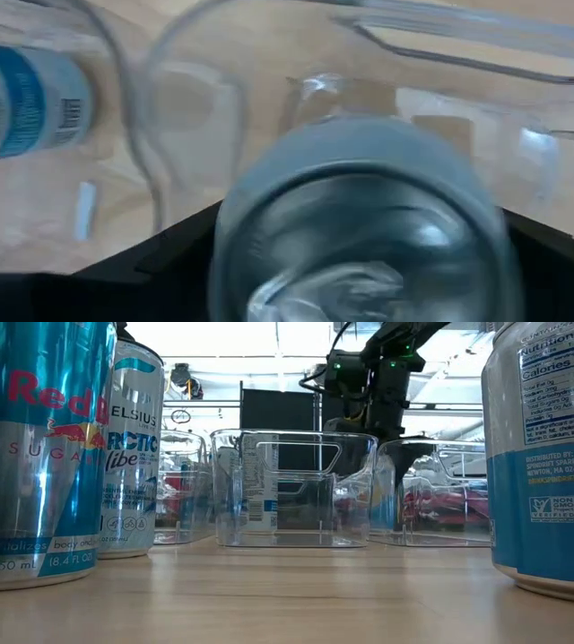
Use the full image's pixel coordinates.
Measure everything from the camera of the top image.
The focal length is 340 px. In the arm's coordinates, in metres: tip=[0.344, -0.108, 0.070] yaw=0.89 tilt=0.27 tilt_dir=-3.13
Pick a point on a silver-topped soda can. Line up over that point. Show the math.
Silver-topped soda can: at (360, 232)
Where the gripper would land: (354, 203)
Offset right in the picture: about 0.005 m
Offset up in the picture: about 0.008 m, after correcting for the viewing angle (in raw pixels, the point is below the landing spot)
Picture right, in the arm's axes = (cos(yaw), sin(yaw)) = (cos(0.89), sin(0.89)) = (0.629, 0.777)
Picture up, in the arm's axes = (-sin(yaw), cos(yaw)) = (-0.777, 0.629)
Move = offset right * picture right + offset up * picture up = 0.005 * (0.629, 0.777) + 0.008 * (-0.777, 0.629) = (-0.003, 0.009) m
Target = tip + move = (0.344, -0.108) + (-0.003, 0.009) = (0.341, -0.099) m
Length of the move = sqrt((-0.003)^2 + 0.009^2) = 0.009 m
Lined up before the move (within 0.02 m)? 0.009 < 0.02, so yes
